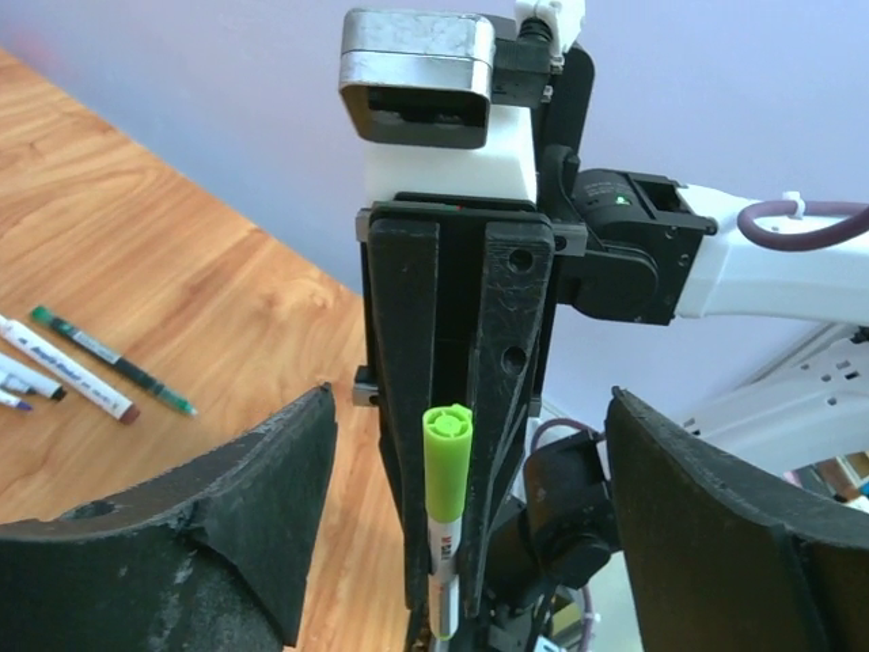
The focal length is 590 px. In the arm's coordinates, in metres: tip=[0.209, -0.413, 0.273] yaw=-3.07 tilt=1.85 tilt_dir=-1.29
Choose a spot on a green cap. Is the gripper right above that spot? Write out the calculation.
Green cap: pixel (444, 420)
Where the gripper would land: below the picture
Offset right in the picture ≈ -0.006 m
Offset up in the picture ≈ -0.011 m (as if seen from straight overhead; perspective puts the point's pixel above the landing spot)
Picture right, in the arm's axes = (cos(yaw), sin(yaw)) = (cos(-3.07), sin(-3.07)) = (-0.997, -0.072)
Picture up, in the arm's axes = (-sin(yaw), cos(yaw)) = (0.072, -0.997)
Move = offset right · picture right + offset up · picture up = -0.006 · (-0.997, -0.072) + (-0.011) · (0.072, -0.997) = (0.005, 0.011) m
Goal = tip + move = (0.209, -0.413) + (0.005, 0.011) = (0.214, -0.402) m
Distance to move = √(0.005² + 0.011²) = 0.012 m
Lined up (within 0.02 m)? 0.012 < 0.02, so yes
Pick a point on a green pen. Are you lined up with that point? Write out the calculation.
Green pen: pixel (45, 318)
Where the gripper would land: below the picture
Offset right in the picture ≈ -0.166 m
Offset up in the picture ≈ 0.207 m
Picture right, in the arm's axes = (cos(yaw), sin(yaw)) = (cos(-3.07), sin(-3.07)) = (-0.997, -0.072)
Picture up, in the arm's axes = (-sin(yaw), cos(yaw)) = (0.072, -0.997)
Move = offset right · picture right + offset up · picture up = -0.166 · (-0.997, -0.072) + 0.207 · (0.072, -0.997) = (0.180, -0.194) m
Goal = tip + move = (0.209, -0.413) + (0.180, -0.194) = (0.389, -0.607) m
Distance to move = √(0.180² + (-0.194)²) = 0.265 m
Lined up (within 0.02 m)? 0.265 ≥ 0.02, so no
